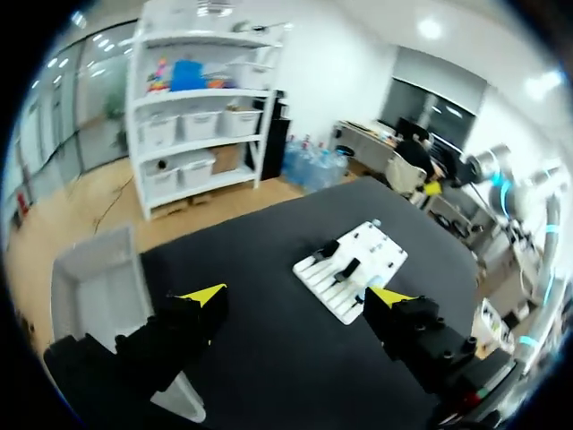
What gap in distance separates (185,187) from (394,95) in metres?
3.351

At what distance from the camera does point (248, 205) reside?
170.0 centimetres

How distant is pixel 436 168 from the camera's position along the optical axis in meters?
1.763

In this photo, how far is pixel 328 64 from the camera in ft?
5.871

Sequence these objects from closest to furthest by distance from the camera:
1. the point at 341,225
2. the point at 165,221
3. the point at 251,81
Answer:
the point at 341,225 → the point at 251,81 → the point at 165,221

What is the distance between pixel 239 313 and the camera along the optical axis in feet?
0.890

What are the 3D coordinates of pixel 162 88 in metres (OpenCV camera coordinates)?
(-0.928, -0.913, 0.826)

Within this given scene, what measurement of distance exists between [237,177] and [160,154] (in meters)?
0.788

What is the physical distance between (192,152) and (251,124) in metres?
0.594

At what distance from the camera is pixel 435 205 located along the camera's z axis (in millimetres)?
2124

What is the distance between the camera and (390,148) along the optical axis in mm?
2047

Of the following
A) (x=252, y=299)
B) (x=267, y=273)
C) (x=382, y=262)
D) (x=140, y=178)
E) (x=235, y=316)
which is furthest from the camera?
(x=140, y=178)

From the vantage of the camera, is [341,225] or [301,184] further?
[301,184]

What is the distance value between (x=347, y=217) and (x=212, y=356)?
1.596 feet

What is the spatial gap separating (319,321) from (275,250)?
17.4 centimetres

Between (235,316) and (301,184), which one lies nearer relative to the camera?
(235,316)

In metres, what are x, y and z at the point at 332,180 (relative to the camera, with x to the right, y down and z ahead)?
(0.405, -0.416, 1.993)

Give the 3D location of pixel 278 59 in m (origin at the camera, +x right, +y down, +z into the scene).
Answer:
(-0.132, -1.281, 1.112)

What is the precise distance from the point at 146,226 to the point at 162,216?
0.589 ft

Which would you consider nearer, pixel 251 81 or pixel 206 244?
pixel 206 244

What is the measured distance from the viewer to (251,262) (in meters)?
0.359

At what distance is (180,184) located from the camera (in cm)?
140.8

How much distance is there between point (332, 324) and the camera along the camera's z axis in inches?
11.32
